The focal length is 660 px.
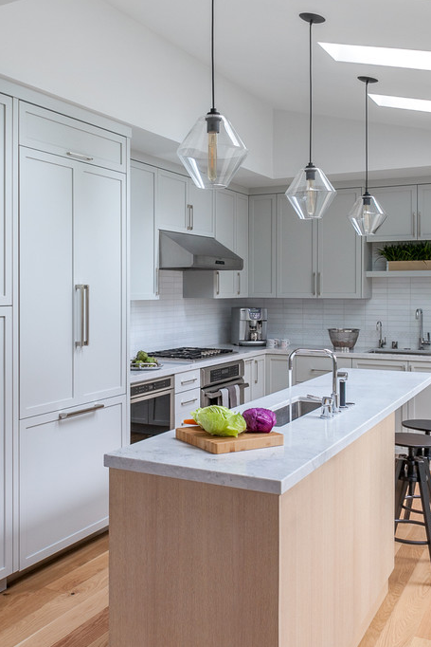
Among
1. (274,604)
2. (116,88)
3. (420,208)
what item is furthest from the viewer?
(420,208)

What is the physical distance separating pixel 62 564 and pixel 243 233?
12.5ft

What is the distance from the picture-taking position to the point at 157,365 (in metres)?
4.75

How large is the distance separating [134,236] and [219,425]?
2651 mm

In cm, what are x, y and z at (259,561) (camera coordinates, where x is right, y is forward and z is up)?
(13, 190, -69)

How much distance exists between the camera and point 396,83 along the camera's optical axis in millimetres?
4298

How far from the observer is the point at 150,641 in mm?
2048

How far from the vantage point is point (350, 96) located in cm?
495

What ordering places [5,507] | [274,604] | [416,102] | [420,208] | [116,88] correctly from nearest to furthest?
1. [274,604]
2. [5,507]
3. [116,88]
4. [416,102]
5. [420,208]

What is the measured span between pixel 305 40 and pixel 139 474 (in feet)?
9.21

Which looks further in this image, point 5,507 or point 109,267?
point 109,267

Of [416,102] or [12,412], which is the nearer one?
[12,412]

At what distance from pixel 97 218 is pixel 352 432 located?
2072mm

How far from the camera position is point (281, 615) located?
1.90m

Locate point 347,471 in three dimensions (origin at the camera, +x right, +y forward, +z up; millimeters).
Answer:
(505, 2559, -572)

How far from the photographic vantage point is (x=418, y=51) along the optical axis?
3679mm

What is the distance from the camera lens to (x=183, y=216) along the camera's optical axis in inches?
208

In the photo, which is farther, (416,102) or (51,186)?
(416,102)

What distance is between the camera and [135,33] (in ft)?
13.4

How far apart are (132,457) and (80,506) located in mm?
1873

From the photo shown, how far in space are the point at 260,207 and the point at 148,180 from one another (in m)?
2.00

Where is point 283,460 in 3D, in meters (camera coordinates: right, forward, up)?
(0.21, 2.04, -0.42)

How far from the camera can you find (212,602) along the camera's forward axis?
1.97m
